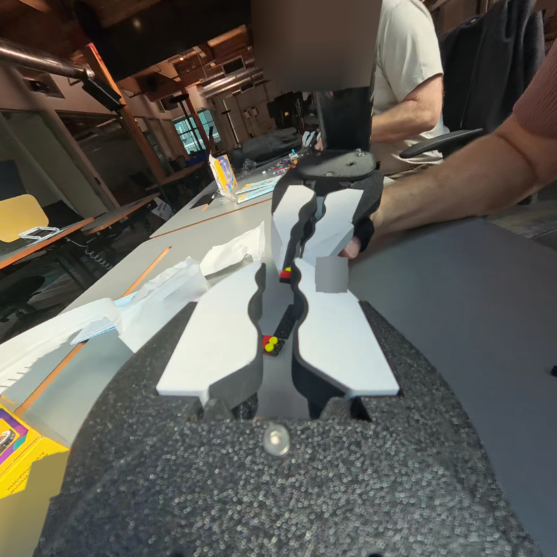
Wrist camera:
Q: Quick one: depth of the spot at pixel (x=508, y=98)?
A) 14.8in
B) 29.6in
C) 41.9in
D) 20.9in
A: B
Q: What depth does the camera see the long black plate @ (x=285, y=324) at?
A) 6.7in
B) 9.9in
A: B
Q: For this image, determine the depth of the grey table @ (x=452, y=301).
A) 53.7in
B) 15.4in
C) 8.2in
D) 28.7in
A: C
